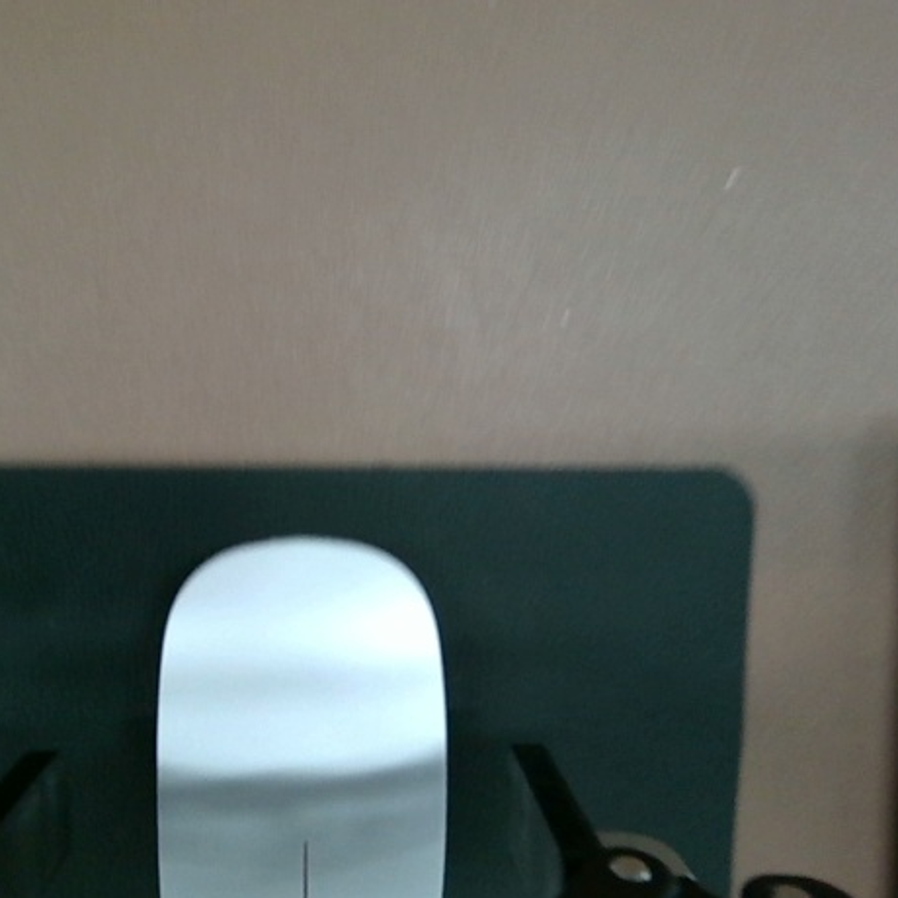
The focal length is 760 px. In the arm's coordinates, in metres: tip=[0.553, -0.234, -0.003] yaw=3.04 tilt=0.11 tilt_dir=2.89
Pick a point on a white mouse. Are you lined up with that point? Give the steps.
White mouse: at (303, 725)
Going straight down, the gripper lands at: (290, 763)
Gap right in the image ≈ 0.003 m
Gap up in the image ≈ 0.010 m
Image right, in the arm's axes = (cos(yaw), sin(yaw)) = (cos(3.04), sin(3.04)) = (-0.995, 0.101)
Image up, in the arm's axes = (-sin(yaw), cos(yaw)) = (-0.101, -0.995)
Move = gap right × image right + gap up × image up = 0.003 × (-0.995, 0.101) + 0.010 × (-0.101, -0.995) = (-0.004, -0.010) m
Target = tip + move = (0.553, -0.234) + (-0.004, -0.010) = (0.549, -0.244) m
Length of the move = √((-0.004)² + (-0.010)²) = 0.011 m
Lined up (within 0.02 m)? 0.011 < 0.02, so yes
